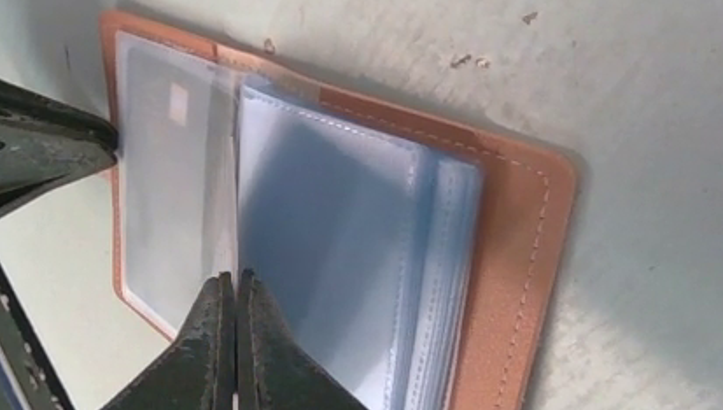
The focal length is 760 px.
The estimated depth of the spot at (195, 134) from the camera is 21.3 cm.
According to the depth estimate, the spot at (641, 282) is 13.5 cm from the camera.
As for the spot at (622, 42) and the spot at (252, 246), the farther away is the spot at (252, 246).
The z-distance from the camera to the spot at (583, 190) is 13.7 cm.
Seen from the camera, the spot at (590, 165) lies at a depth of 13.5 cm.
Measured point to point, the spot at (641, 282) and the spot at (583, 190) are 1.8 cm apart.
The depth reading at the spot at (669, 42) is 12.1 cm.
